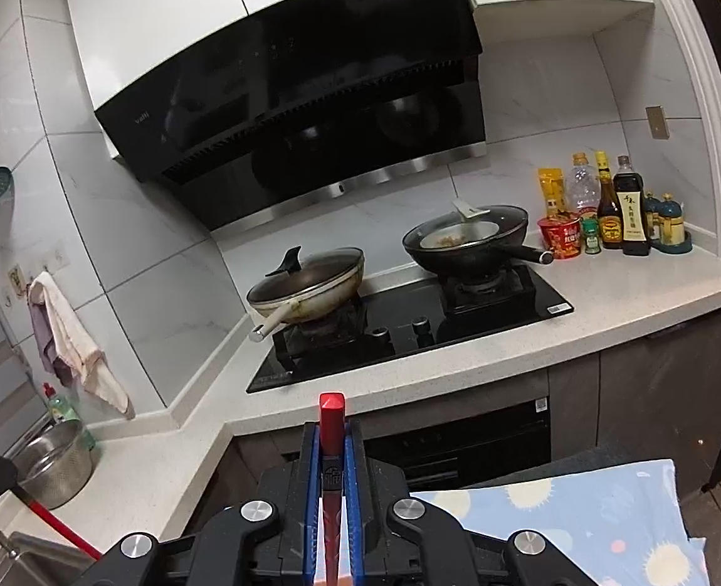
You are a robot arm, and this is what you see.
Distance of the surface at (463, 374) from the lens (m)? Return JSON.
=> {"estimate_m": 0.686}
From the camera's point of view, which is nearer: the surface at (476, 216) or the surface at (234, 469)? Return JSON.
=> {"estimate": "surface at (234, 469)"}
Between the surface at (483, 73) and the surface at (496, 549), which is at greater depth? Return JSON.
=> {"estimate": "surface at (483, 73)"}
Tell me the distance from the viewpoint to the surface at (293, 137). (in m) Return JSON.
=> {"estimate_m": 0.979}
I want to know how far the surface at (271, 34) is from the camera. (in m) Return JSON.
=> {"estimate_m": 0.680}
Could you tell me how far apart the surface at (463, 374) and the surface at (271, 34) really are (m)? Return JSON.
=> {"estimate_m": 0.791}
